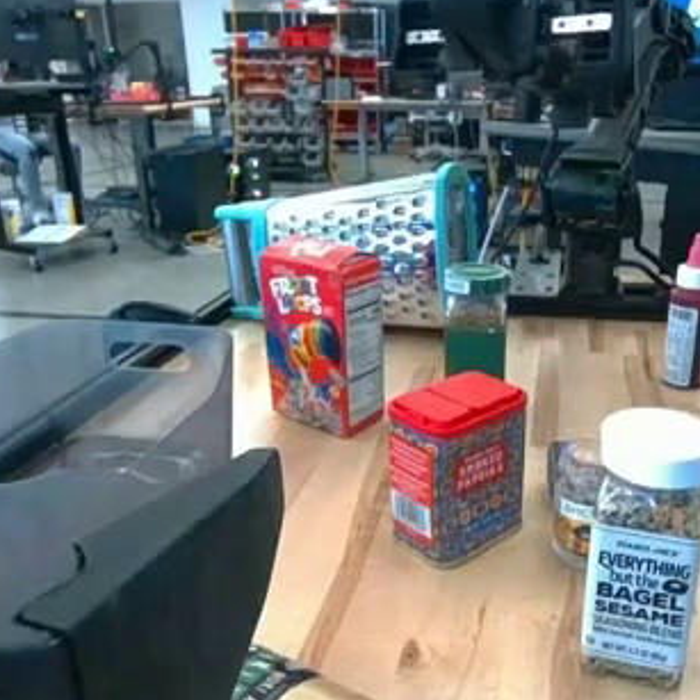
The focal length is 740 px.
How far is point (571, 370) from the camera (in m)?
0.656
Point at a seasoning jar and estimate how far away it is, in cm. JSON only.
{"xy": [653, 546], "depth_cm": 30.5}
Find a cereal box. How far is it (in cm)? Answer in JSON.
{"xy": [324, 340], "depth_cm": 51.8}
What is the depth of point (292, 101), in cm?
395.2
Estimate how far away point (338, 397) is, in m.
0.533
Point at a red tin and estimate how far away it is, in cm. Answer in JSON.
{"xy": [454, 466], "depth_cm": 38.1}
